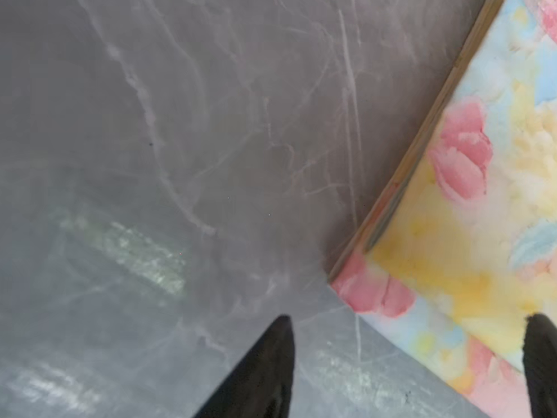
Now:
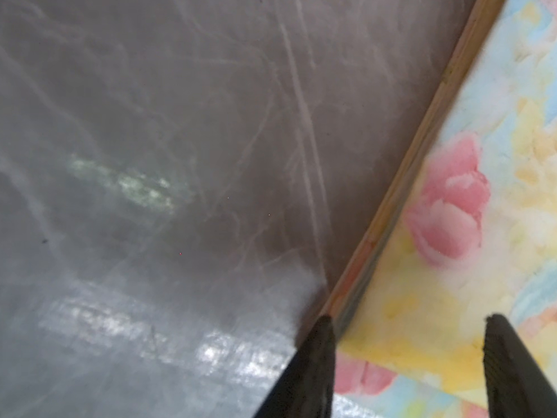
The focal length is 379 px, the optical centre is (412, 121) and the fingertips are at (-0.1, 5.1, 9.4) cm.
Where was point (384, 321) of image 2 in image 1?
[410, 236]
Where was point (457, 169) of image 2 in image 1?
[466, 126]
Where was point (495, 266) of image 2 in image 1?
[497, 214]
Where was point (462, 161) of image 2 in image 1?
[471, 121]
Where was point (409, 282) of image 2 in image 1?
[431, 208]
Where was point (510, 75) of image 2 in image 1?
[506, 59]
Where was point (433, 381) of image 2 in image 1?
[445, 304]
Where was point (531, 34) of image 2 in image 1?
[522, 33]
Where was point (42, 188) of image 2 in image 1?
[157, 103]
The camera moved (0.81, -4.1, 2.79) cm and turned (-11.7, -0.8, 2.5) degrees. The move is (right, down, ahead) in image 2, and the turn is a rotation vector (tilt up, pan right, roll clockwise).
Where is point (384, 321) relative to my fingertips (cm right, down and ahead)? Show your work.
In image 1: (410, 236)
Lens distortion: small
With the camera's turn undone = (410, 236) rotated by (11.7, 0.8, -2.5) degrees = (418, 155)
Disparity in y = 155 − 321 = -166 px
Pixels from centre = 155 − 121 = 34 px
Depth = (focal length × move down − pixels from centre × move ahead) ÷ disparity = (379 × (-4.1) − 34 × 2.79) ÷ (-166) = (-1553.9 − 94.86) ÷ (-166) = -1648.76 ÷ (-166) = 9.9 cm
Right of the camera ≈ -0.7 cm
Down from the camera ≈ 4.9 cm
From the fingertips = (right, down, depth) − fingertips = (-0.7, 4.9, 9.9) − (-0.1, 5.1, 9.4) = (-0.6, -0.2, 0.5) cm
Between the fingers? maybe
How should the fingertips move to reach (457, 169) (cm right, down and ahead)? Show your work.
In image 1: (466, 126)
Lens distortion: small
With the camera's turn undone = (466, 126) rotated by (11.7, 0.8, -2.5) degrees = (471, 45)
Disparity in y = 45 − 169 = -124 px
Pixels from centre = 45 − 121 = -76 px
Depth = (focal length × move down − pixels from centre × move ahead) ÷ disparity = (379 × (-4.1) − (-76) × 2.79) ÷ (-124) = (-1553.9 − (-212.04)) ÷ (-124) = -1341.86 ÷ (-124) = 10.8 cm
Right of the camera = (x − centre x) × depth ÷ focal length = (457 − 412) × 10.8 ÷ 379 = 1.3 cm
Down from the camera = (y − centre y) × depth ÷ focal length = (169 − 121) × 10.8 ÷ 379 = 1.4 cm
From the fingertips = (right, down, depth) − fingertips = (1.3, 1.4, 10.8) − (-0.1, 5.1, 9.4) = (1.4, -3.7, 1.4) cm
Between the fingers? no
